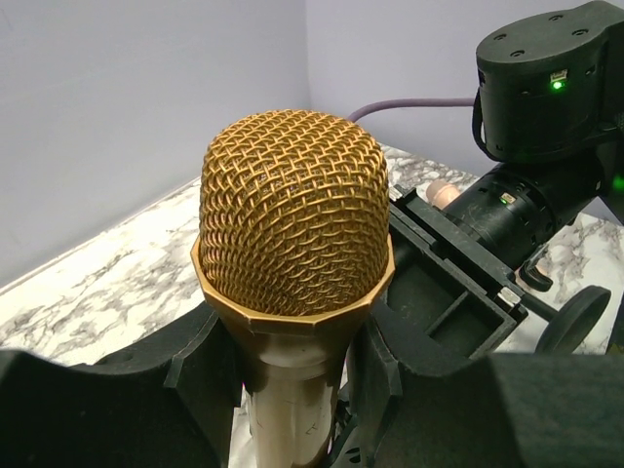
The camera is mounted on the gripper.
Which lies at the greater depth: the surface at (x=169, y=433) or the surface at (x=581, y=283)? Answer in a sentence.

In terms of distance to the camera, between the surface at (x=169, y=433) and the surface at (x=581, y=283) the larger belongs to the surface at (x=581, y=283).

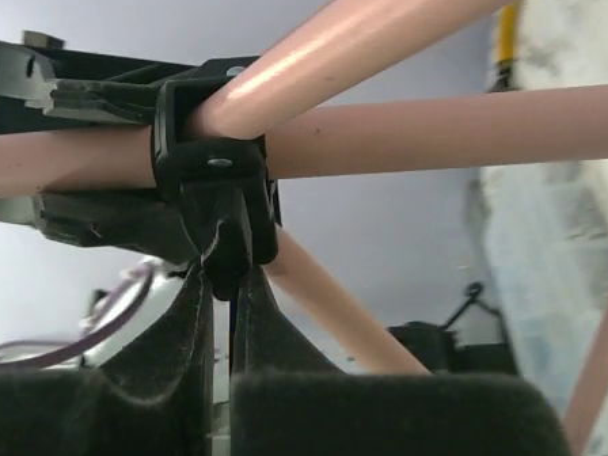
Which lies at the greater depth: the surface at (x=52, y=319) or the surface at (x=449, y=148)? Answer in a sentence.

In terms of distance to the camera, between the surface at (x=52, y=319) and the surface at (x=449, y=148) the larger belongs to the surface at (x=52, y=319).

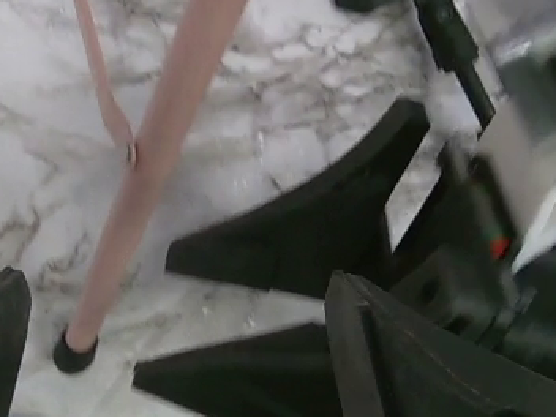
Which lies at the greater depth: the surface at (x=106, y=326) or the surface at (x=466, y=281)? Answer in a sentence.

In terms of distance to the camera, between the surface at (x=106, y=326) and the surface at (x=466, y=281) the larger belongs to the surface at (x=106, y=326).

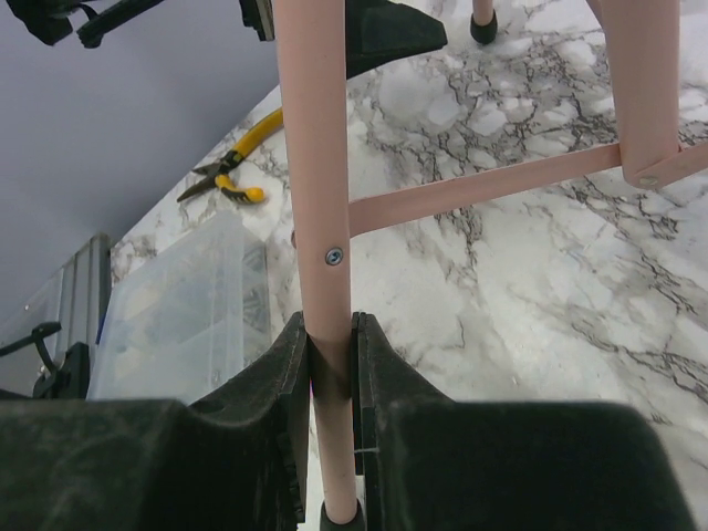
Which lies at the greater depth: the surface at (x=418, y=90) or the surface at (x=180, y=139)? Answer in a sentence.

In terms of distance to the camera, between the surface at (x=418, y=90) and the surface at (x=180, y=139) the larger belongs to the surface at (x=180, y=139).

